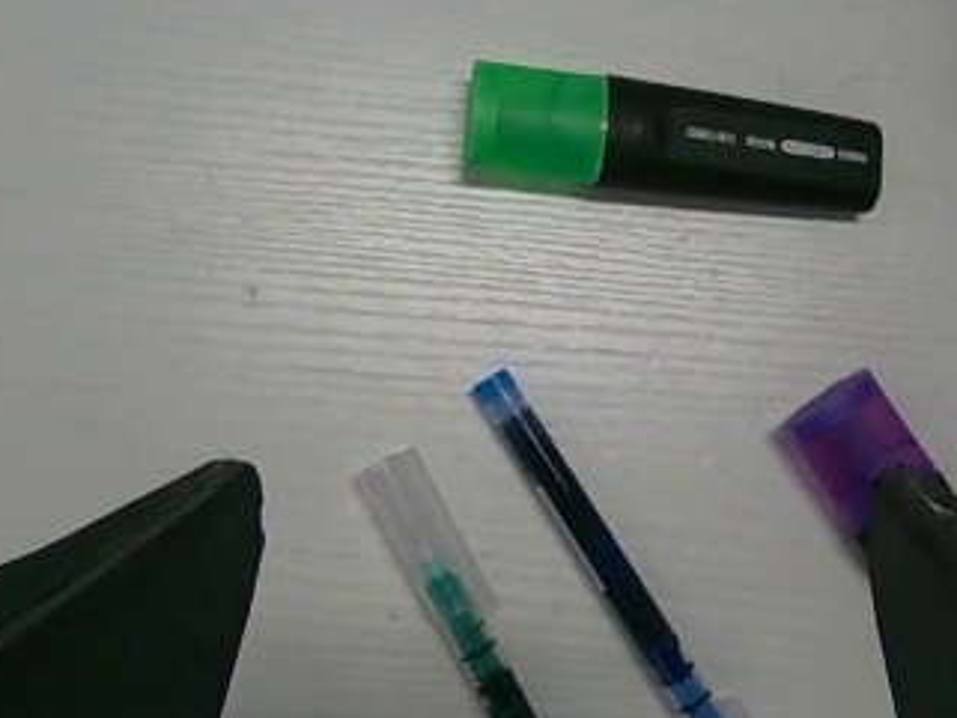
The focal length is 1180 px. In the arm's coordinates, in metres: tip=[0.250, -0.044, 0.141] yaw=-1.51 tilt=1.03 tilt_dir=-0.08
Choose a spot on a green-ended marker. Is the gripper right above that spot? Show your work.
Green-ended marker: pixel (400, 496)
Going straight down, the gripper lands at: (455, 503)
Error right in the image ≈ -0.013 m
Error up in the image ≈ 0.002 m
Image right, in the arm's axes = (cos(yaw), sin(yaw)) = (cos(-1.51), sin(-1.51)) = (0.061, -0.998)
Image up, in the arm's axes = (-sin(yaw), cos(yaw)) = (0.998, 0.061)
Move = error right × image right + error up × image up = -0.013 × (0.061, -0.998) + 0.002 × (0.998, 0.061) = (0.001, 0.013) m
Goal = tip + move = (0.250, -0.044) + (0.001, 0.013) = (0.251, -0.031) m
Length of the move = √(0.001² + 0.013²) = 0.013 m
Lined up (within 0.02 m)? 0.013 < 0.02, so yes
